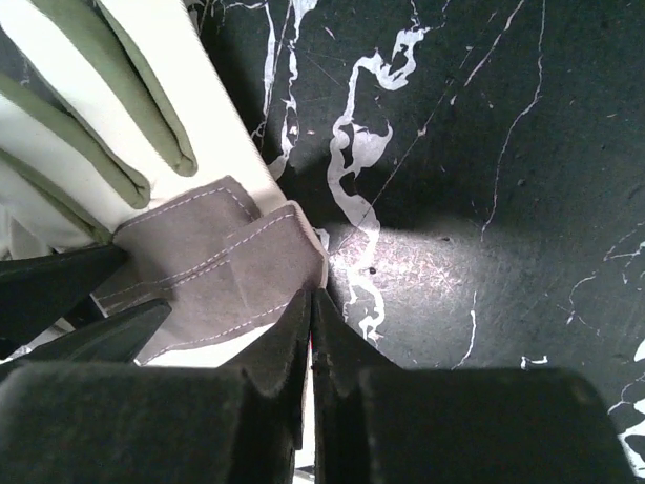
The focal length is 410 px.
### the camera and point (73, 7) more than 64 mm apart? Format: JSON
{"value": true}

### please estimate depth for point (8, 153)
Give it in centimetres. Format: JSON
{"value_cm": 18.8}

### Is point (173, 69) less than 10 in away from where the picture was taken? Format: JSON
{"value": true}

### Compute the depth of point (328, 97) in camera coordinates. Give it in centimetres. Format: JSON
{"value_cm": 15.8}

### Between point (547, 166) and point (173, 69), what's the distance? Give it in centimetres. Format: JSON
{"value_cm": 14.2}

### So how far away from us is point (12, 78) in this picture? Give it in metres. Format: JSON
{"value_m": 0.173}

